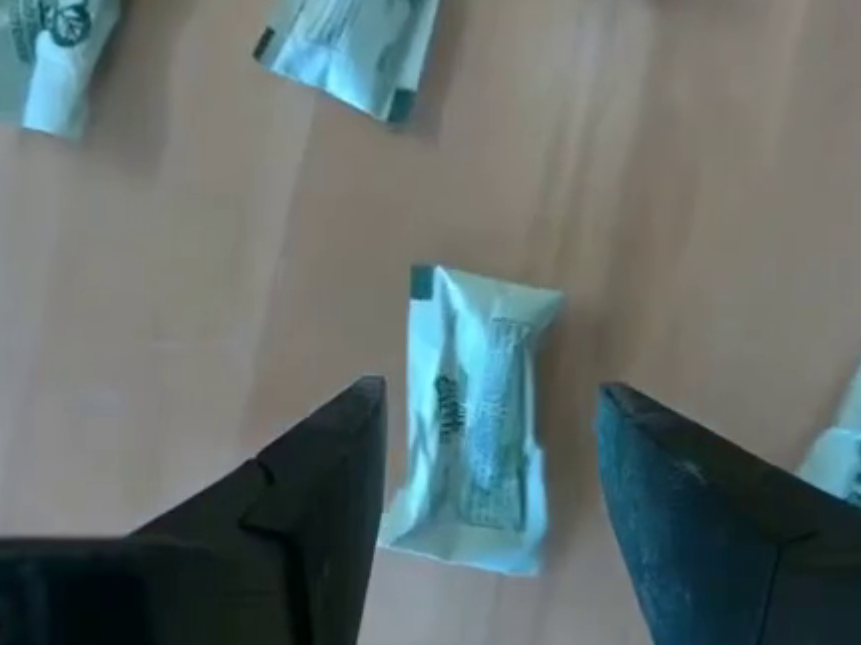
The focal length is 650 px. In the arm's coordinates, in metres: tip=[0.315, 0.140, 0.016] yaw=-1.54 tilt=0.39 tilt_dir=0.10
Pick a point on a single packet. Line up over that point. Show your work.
Single packet: at (480, 418)
Where the gripper would land: (497, 405)
Error right in the image: about -0.003 m
Error up in the image: about -0.003 m
Image right, in the arm's axes = (cos(yaw), sin(yaw)) = (cos(-1.54), sin(-1.54)) = (0.031, -1.000)
Image up, in the arm's axes = (-sin(yaw), cos(yaw)) = (1.000, 0.031)
Move = error right * image right + error up * image up = -0.003 * (0.031, -1.000) + (-0.003) * (1.000, 0.031) = (-0.003, 0.003) m
Target = tip + move = (0.315, 0.140) + (-0.003, 0.003) = (0.312, 0.143) m
Distance to move = sqrt((-0.003)^2 + 0.003^2) = 0.004 m
Lined up before moving (within 0.02 m)? 0.004 < 0.02, so yes
